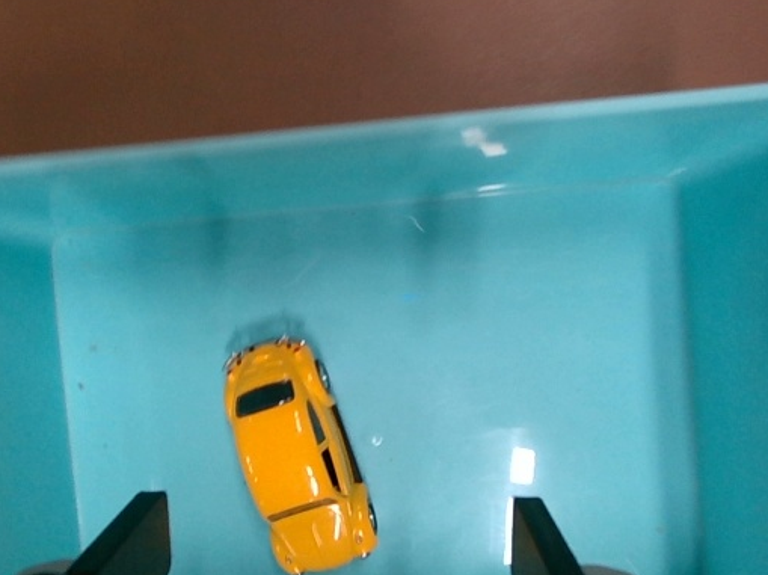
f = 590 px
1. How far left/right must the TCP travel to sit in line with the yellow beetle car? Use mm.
23 mm left or so.
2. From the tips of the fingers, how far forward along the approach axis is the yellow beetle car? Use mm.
Still 79 mm.
